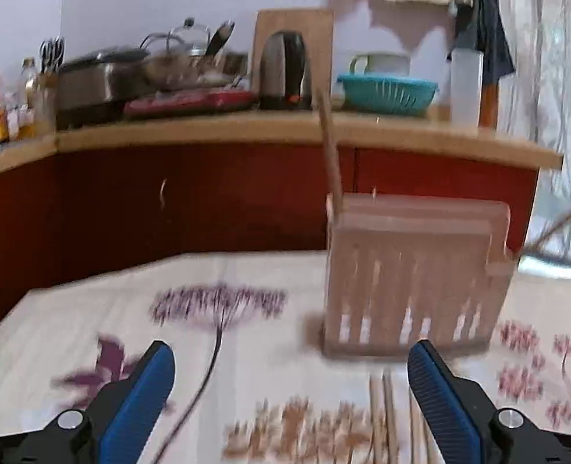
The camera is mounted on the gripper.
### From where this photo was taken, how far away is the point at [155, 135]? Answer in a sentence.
The estimated depth of the point at [155, 135] from the camera is 69.3 centimeters.

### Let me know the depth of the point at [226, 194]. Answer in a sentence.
Measured from the camera, the point at [226, 194] is 72.1 centimeters away.

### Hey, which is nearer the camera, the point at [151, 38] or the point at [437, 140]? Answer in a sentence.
Between the point at [151, 38] and the point at [437, 140], the one that comes first in depth is the point at [437, 140].

